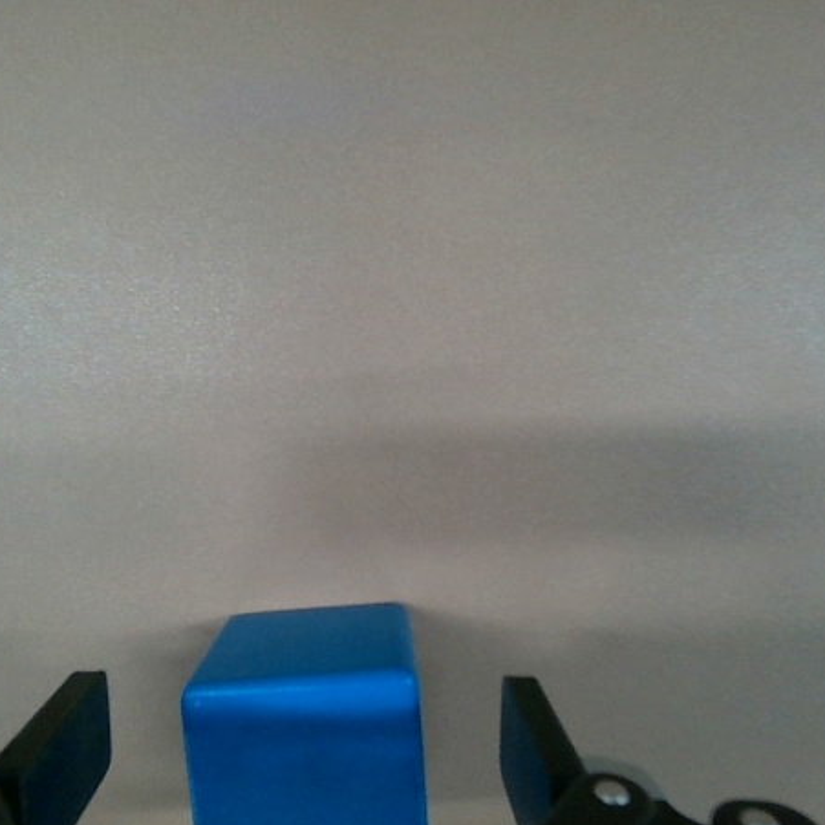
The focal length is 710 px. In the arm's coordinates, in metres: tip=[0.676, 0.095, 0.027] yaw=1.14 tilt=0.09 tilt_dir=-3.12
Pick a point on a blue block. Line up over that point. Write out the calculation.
Blue block: pixel (306, 736)
Going straight down, the gripper lands at: (312, 697)
Gap right in the image ≈ 0.000 m
Gap up in the image ≈ -0.001 m
Image right, in the arm's axes = (cos(yaw), sin(yaw)) = (cos(1.14), sin(1.14)) = (0.418, 0.909)
Image up, in the arm's axes = (-sin(yaw), cos(yaw)) = (-0.909, 0.418)
Move = gap right × image right + gap up × image up = 0.000 × (0.418, 0.909) + (-0.001) × (-0.909, 0.418) = (0.001, 0.000) m
Target = tip + move = (0.676, 0.095) + (0.001, 0.000) = (0.677, 0.095) m
Distance to move = √(0.001² + 0.000²) = 0.001 m
Lined up already (within 0.02 m)? 0.001 < 0.02, so yes
